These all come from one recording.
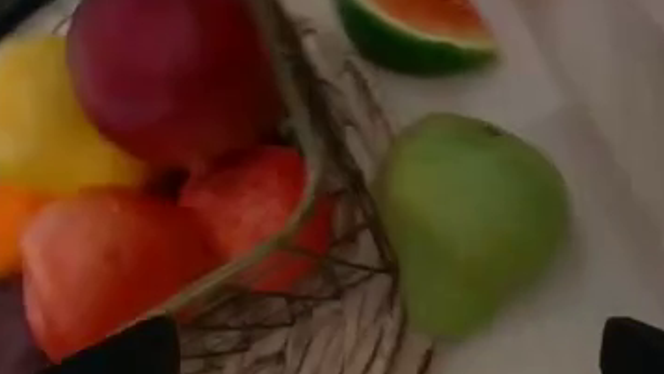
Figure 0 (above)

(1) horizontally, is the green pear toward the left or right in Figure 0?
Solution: right
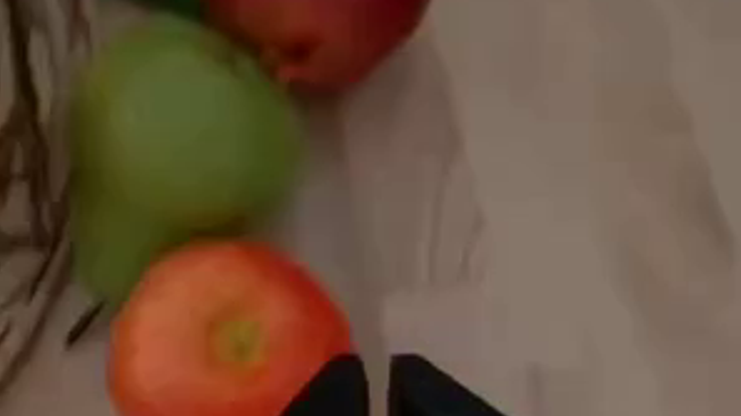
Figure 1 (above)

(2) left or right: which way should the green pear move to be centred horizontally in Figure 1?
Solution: right
